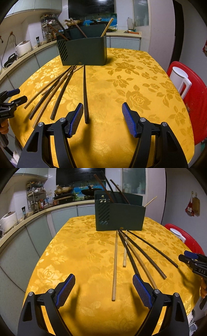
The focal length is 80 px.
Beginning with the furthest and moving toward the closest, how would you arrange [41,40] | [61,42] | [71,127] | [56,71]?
[41,40]
[56,71]
[61,42]
[71,127]

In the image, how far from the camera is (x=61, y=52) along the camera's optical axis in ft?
0.987

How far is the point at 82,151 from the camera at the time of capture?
0.298ft

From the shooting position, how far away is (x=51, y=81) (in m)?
0.243

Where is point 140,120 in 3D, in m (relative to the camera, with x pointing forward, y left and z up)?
(0.073, -0.040, -0.038)

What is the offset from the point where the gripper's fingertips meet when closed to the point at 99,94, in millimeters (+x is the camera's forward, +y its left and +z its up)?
(59, 8, 13)

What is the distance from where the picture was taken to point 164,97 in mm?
164

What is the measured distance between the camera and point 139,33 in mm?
797

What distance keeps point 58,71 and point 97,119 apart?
0.885 feet

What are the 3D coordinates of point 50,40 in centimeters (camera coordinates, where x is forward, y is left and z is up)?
(100.8, 93.4, 78.9)

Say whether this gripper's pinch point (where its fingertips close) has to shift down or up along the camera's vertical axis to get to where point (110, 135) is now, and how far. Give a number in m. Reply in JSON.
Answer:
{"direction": "down", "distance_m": 0.048}

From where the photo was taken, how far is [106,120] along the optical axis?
0.450ft

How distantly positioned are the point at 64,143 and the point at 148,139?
6.9cm

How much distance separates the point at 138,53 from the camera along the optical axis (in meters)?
0.443

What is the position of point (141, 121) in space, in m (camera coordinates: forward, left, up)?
(0.071, -0.041, -0.039)

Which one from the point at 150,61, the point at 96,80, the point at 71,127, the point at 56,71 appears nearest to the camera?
the point at 71,127

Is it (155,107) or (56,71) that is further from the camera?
(56,71)

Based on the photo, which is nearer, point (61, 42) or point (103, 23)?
point (61, 42)

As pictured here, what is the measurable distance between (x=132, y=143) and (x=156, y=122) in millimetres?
66

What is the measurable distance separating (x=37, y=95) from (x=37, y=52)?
0.841 metres

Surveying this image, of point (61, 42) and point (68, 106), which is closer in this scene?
point (68, 106)

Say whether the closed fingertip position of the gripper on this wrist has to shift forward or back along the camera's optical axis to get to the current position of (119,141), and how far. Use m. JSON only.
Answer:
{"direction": "back", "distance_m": 0.026}

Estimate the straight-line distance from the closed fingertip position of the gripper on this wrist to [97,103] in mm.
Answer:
41

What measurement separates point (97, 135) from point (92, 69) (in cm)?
22.6

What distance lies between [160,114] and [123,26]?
60.87 inches

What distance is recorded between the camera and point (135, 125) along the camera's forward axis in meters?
0.069

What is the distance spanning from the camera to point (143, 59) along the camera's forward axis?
0.359 meters
